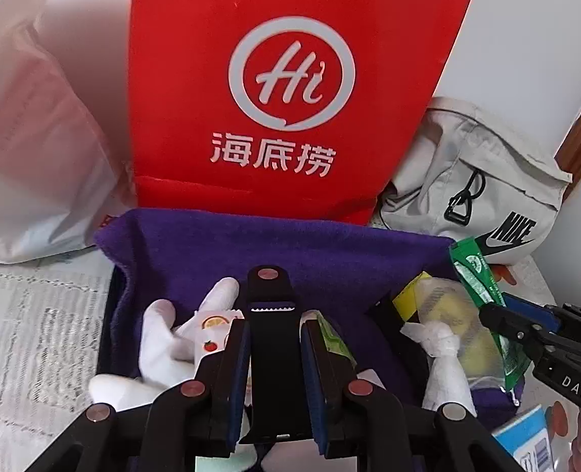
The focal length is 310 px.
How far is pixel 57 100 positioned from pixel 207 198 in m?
0.147

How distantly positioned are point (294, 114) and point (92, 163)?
0.159m

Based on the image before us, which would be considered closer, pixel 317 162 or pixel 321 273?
pixel 317 162

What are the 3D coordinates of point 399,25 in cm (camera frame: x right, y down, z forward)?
(7.5, -14.2, 16.4)

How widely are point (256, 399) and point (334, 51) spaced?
0.651ft

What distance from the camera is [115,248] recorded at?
0.633 ft

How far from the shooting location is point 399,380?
0.222 meters

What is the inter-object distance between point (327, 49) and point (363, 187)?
0.419ft

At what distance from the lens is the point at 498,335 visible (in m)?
0.174

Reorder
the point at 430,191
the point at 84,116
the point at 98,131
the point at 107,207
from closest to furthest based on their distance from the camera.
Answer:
the point at 84,116
the point at 98,131
the point at 107,207
the point at 430,191

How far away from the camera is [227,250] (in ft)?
0.836

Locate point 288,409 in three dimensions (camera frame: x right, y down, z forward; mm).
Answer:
(0, 61, 98)

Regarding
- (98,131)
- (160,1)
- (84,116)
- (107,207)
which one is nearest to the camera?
(160,1)

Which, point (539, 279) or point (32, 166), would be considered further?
point (539, 279)

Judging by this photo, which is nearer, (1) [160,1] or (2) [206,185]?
(1) [160,1]

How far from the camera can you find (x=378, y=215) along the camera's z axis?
0.368 metres

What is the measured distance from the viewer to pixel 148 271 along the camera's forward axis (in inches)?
8.71

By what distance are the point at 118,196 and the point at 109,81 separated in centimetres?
11.9

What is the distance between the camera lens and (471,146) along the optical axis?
0.882 ft

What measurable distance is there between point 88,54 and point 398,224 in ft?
1.243

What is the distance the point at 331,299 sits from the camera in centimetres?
26.2

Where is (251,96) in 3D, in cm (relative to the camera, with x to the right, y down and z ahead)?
(-2.6, -9.4, 19.4)

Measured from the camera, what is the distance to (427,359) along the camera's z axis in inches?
8.46
